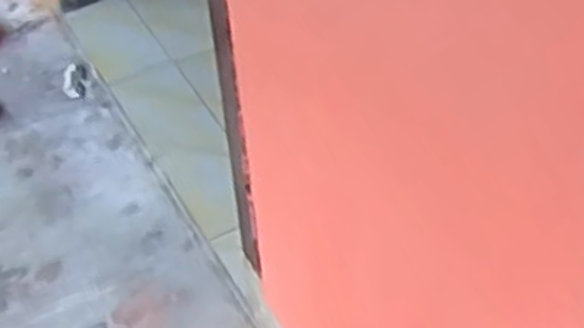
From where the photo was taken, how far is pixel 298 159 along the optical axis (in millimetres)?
965

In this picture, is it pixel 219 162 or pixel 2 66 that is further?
pixel 2 66

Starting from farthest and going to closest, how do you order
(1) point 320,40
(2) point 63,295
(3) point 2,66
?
1. (3) point 2,66
2. (2) point 63,295
3. (1) point 320,40

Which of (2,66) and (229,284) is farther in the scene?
(2,66)

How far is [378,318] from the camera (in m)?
1.076

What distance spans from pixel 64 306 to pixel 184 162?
279 millimetres

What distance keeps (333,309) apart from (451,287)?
0.456 feet

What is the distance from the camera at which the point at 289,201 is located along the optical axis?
1.004 metres

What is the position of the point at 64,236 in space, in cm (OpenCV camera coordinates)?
(-31.3, 10.1, 127.2)

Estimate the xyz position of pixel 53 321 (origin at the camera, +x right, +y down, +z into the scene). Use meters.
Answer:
(-0.303, 0.200, 1.166)

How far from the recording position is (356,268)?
3.454ft

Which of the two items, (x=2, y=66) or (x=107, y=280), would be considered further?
(x=2, y=66)

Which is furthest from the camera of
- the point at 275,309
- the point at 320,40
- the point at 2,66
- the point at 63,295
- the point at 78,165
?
the point at 2,66

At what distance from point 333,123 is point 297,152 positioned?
0.053 meters

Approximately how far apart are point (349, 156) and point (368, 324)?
0.229 meters

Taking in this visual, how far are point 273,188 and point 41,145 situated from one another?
538 millimetres

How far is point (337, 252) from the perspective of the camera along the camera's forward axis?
1044 millimetres

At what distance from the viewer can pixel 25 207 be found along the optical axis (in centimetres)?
129.5

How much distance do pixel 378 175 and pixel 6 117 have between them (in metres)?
0.713

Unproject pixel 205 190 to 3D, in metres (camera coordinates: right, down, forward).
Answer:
(-0.120, 0.036, 1.280)

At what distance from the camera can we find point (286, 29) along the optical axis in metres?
0.821

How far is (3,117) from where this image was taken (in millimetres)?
1442

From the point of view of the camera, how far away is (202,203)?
1267mm
